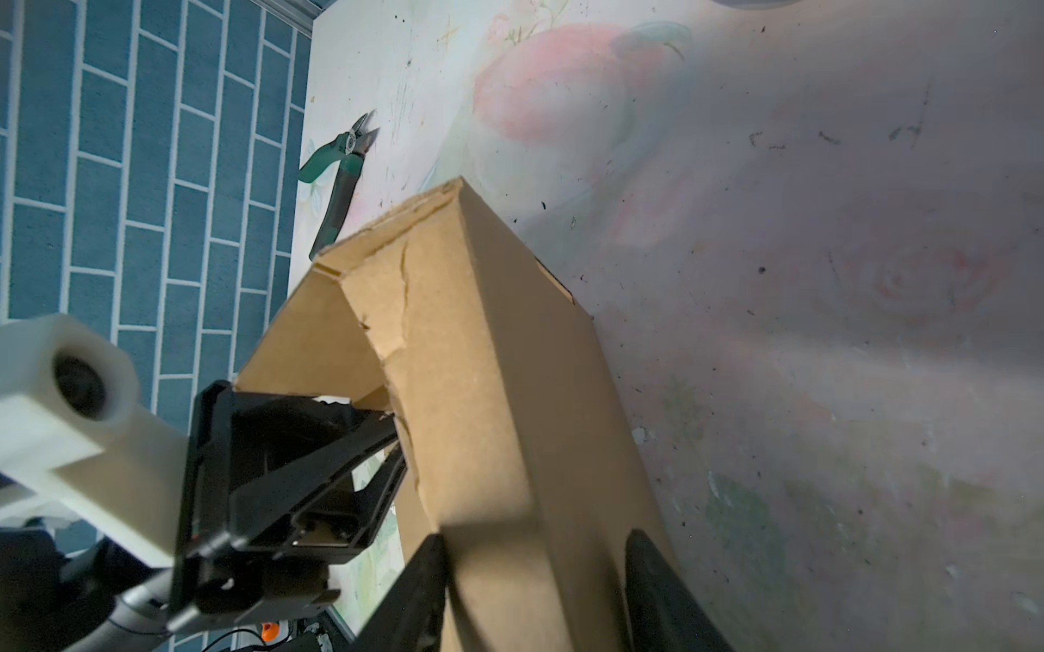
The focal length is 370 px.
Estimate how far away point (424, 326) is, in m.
0.100
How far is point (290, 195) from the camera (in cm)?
60.7
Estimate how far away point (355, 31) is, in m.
0.462
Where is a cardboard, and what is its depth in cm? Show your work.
Location: (426, 322)
Opposite edges: (330, 247), (626, 619)
Size in the image = √((626 - 330)² + (619 - 247)²) = 475 px
Actual size ≈ 12.6 cm
Distance from the camera = focal length · actual size / size in the image = 370 · 12.6 / 475 = 9.8 cm
